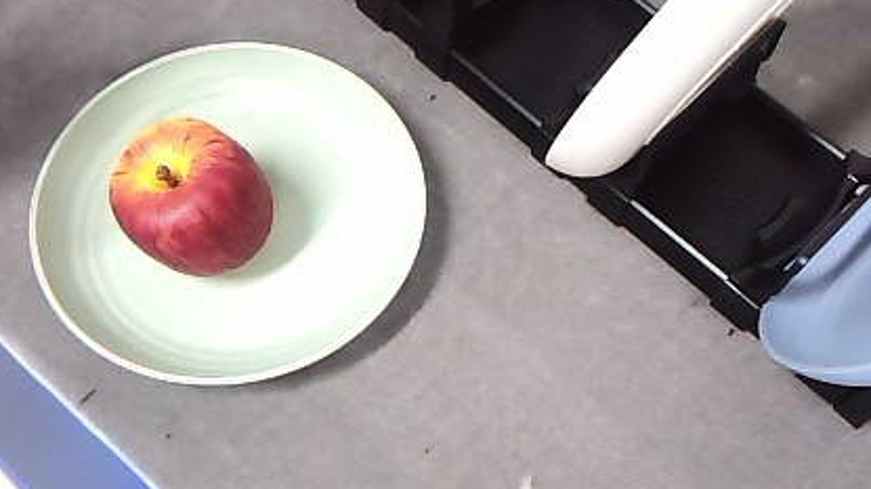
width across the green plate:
19.9 cm
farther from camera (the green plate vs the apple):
the green plate
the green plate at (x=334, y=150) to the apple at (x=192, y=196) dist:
10.6 cm
